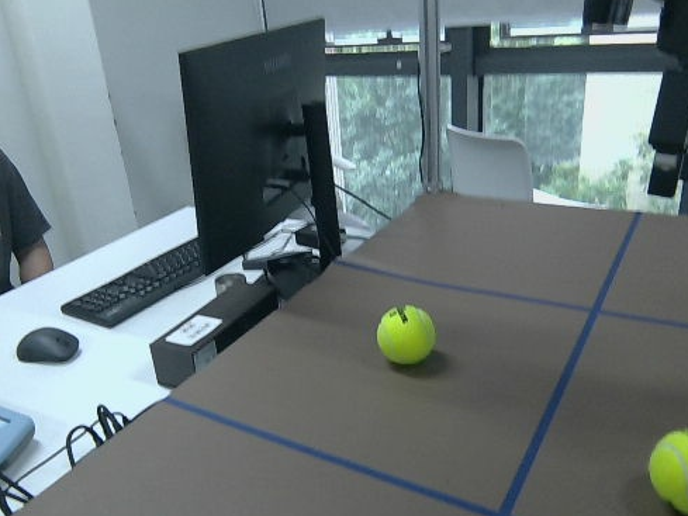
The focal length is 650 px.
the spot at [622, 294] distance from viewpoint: 90 cm
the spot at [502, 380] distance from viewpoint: 73 cm
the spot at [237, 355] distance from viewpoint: 82 cm
